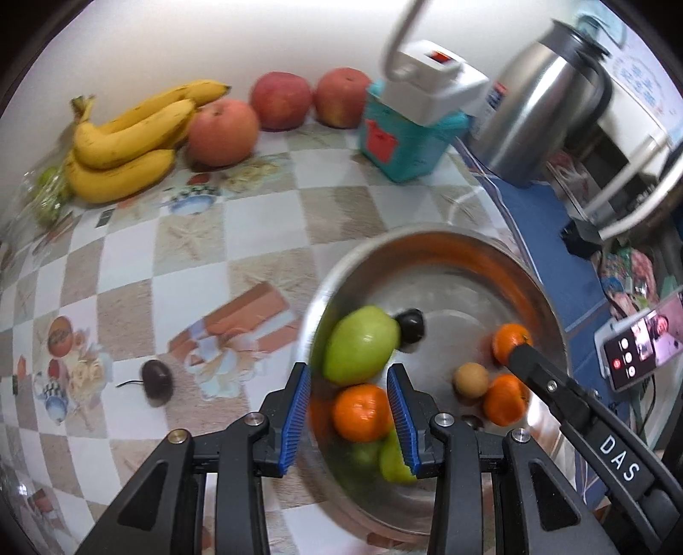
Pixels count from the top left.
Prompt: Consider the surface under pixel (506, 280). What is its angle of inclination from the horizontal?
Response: 56 deg.

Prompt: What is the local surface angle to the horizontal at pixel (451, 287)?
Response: 10 deg.

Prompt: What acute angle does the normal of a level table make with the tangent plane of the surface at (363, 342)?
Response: 85 deg.

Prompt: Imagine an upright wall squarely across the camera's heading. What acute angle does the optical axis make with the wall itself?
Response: 26 deg.

